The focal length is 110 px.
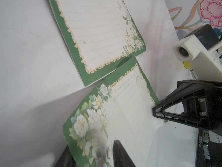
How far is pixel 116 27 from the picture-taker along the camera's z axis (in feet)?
0.60

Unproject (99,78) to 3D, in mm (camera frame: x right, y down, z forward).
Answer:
(-15, -6, 135)

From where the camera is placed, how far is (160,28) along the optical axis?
1.216ft

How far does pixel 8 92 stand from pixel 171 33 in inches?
20.30

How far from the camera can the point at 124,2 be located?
22.8 centimetres

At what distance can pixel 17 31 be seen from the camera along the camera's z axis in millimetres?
80

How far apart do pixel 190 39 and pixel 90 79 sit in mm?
155

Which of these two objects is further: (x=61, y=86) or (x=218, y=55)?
(x=218, y=55)

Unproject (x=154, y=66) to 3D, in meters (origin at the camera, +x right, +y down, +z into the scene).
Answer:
(0.095, -0.035, 0.270)

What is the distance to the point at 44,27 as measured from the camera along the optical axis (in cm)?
9.7

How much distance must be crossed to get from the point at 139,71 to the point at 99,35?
0.316ft

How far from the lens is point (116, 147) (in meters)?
0.09

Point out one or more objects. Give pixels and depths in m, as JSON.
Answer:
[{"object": "paper", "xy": [127, 110], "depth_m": 0.161}]

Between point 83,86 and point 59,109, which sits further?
point 83,86

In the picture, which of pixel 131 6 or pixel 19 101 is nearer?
pixel 19 101

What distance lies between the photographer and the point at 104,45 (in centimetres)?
15.3

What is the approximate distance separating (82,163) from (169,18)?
0.56 metres

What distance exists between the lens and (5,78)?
0.226 ft
